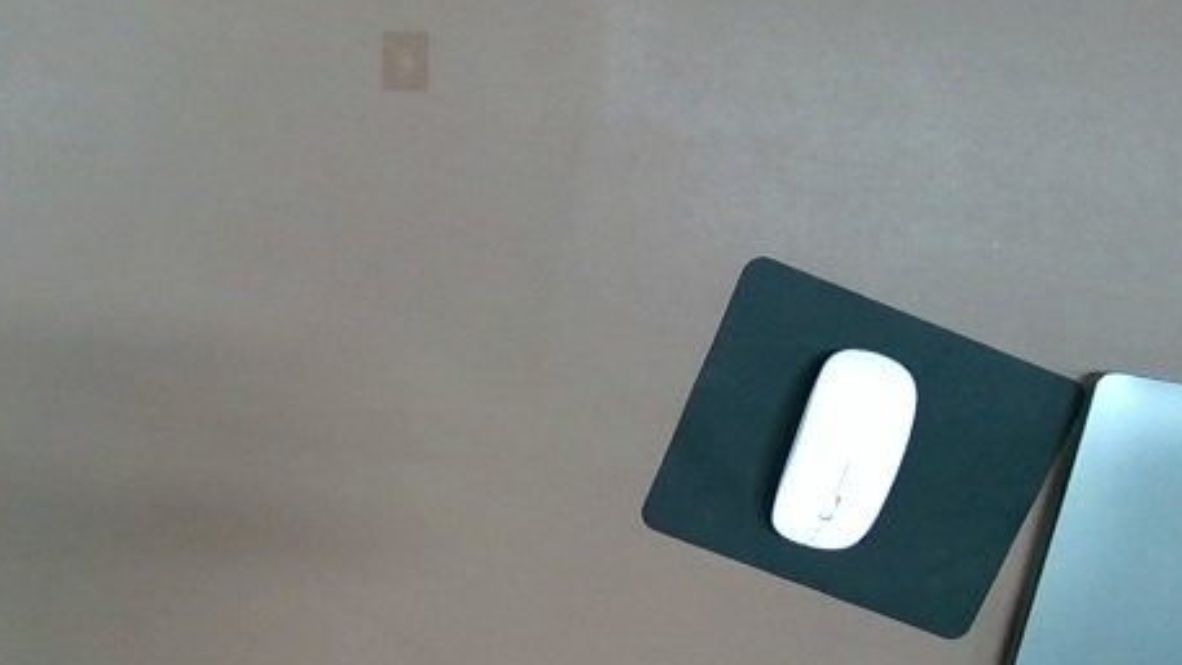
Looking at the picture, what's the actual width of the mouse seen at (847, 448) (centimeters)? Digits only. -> 6.0
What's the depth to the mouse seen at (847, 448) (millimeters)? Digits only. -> 537
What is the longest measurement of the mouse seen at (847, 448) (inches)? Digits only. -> 4.3
